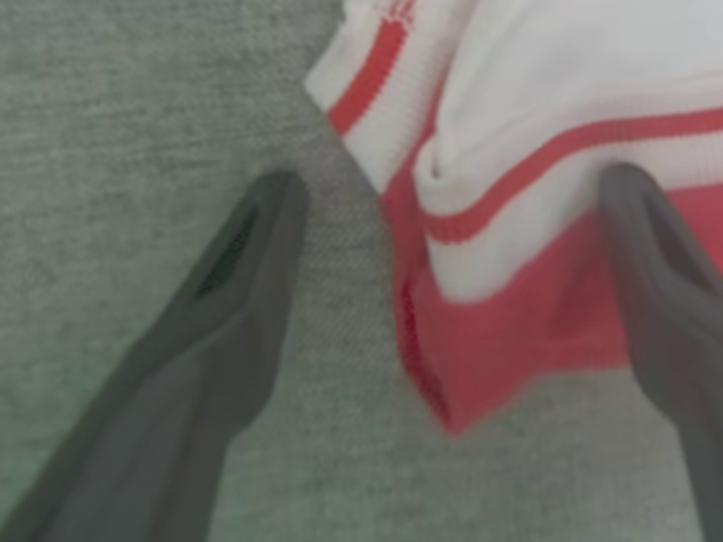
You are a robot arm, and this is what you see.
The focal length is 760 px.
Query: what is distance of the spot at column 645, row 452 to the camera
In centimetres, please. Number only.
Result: 12.0
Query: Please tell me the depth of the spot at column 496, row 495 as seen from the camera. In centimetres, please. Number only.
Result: 11.9
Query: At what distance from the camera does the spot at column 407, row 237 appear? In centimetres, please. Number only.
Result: 10.7
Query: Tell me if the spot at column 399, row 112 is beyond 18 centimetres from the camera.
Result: Nope.
